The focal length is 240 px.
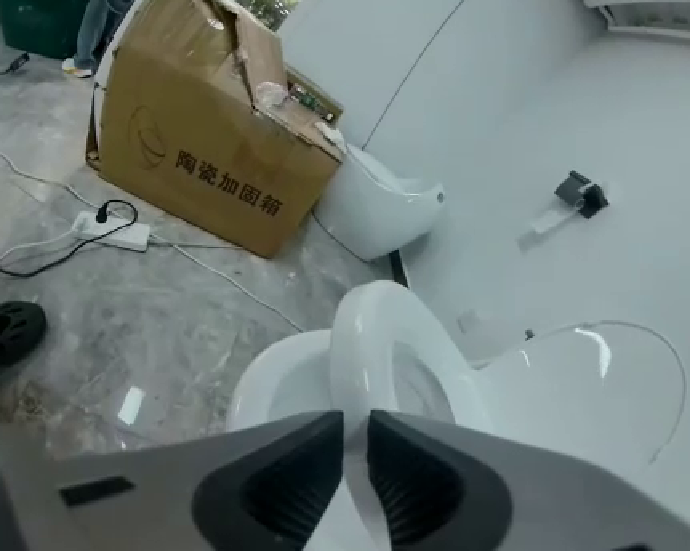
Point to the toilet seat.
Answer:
(356, 351)

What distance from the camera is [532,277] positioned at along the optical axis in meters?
0.827

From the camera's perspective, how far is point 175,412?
432mm

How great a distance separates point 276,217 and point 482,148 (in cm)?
155.4

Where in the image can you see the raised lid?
[602,398]

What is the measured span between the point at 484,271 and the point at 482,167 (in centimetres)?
81.4

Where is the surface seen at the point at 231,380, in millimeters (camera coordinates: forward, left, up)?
(567, 300, -272)

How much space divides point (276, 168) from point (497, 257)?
1007mm

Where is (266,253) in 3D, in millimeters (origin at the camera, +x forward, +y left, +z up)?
(912, 303, 85)

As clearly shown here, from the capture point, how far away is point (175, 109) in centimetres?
52.7

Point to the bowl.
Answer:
(271, 382)

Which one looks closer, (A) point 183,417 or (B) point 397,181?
(A) point 183,417

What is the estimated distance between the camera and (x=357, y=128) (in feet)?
5.151

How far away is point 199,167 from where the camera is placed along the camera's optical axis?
0.655 meters

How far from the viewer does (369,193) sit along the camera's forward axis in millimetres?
1203

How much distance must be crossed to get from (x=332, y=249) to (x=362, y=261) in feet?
0.799

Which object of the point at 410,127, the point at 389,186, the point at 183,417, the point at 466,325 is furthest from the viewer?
the point at 410,127

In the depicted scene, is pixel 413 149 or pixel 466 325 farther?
pixel 413 149

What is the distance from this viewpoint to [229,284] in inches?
29.78

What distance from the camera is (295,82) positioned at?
0.978 meters
